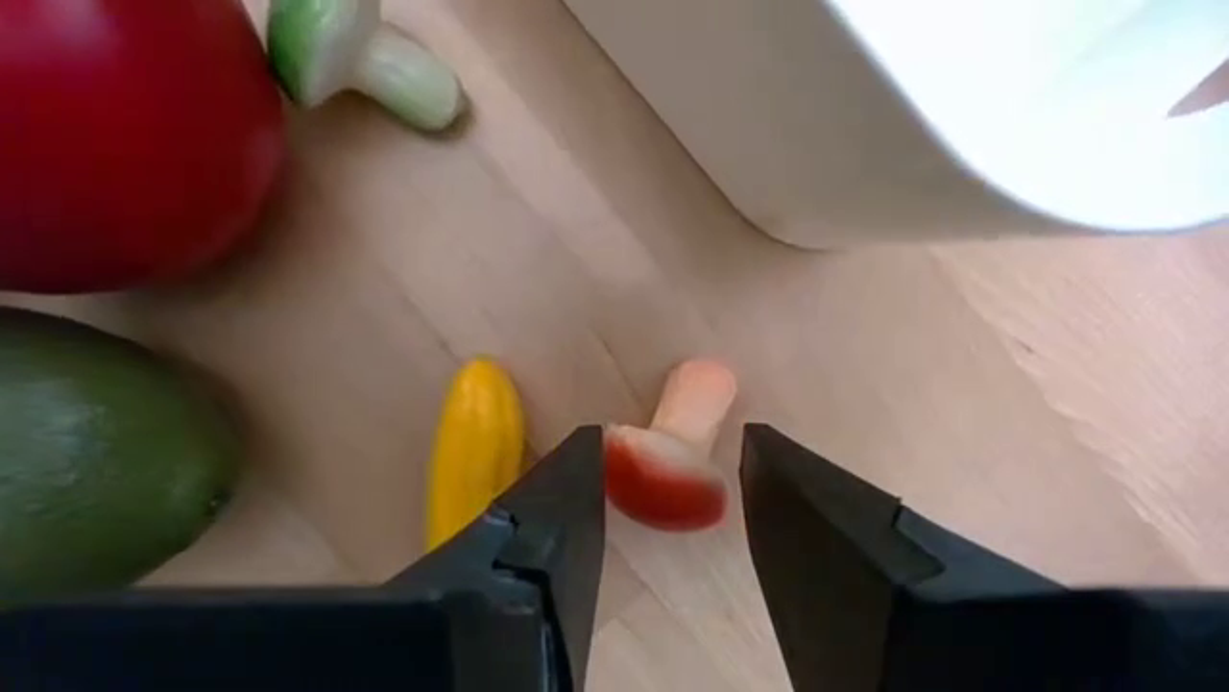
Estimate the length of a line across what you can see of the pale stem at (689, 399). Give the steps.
Physical size ≈ 1.3 cm
Edges: (665, 388), (724, 415)
Apparent size = √((724 - 665)² + (415 - 388)²) = 65 px
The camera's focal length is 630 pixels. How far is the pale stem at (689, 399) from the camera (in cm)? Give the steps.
Distance = focal length × physical size / apparent size = 630 × 1.3 / 65 = 12.6 cm
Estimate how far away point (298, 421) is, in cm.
13.7
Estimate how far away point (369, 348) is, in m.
0.14
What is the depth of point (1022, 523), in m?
0.14
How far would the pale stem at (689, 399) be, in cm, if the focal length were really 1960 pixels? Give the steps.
Distance = focal length × physical size / apparent size = 1960 × 1.3 / 65 = 39.2 cm
